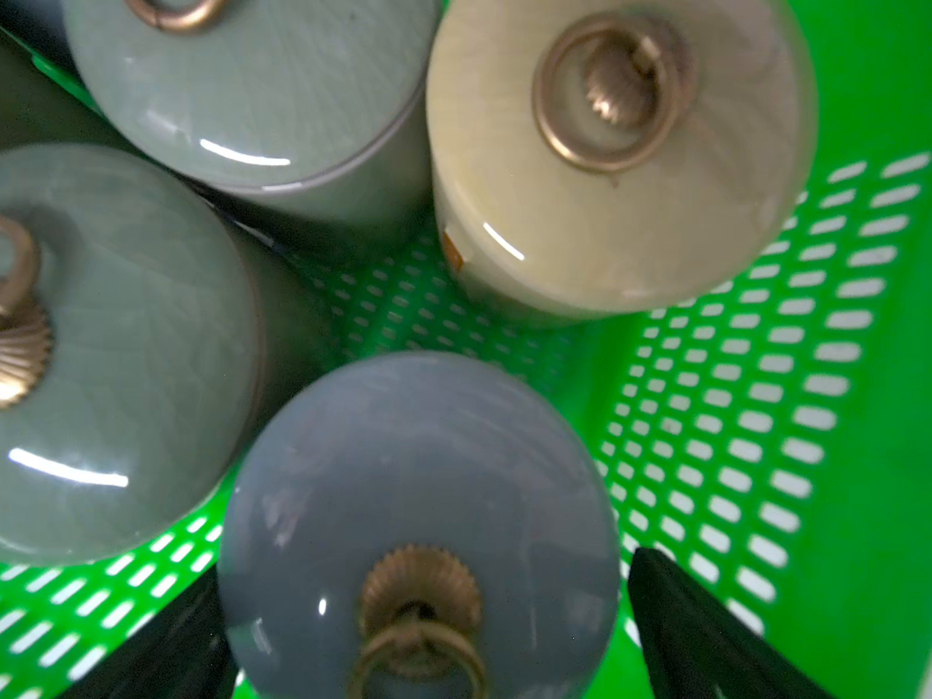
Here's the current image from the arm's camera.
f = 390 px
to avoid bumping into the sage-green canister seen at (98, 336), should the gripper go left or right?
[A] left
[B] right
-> B
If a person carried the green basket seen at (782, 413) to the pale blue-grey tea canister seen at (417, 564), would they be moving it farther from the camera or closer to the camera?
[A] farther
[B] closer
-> B
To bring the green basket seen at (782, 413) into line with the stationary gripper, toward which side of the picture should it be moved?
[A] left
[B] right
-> A
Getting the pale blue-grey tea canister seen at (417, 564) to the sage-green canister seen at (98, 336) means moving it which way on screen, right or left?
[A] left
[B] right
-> A
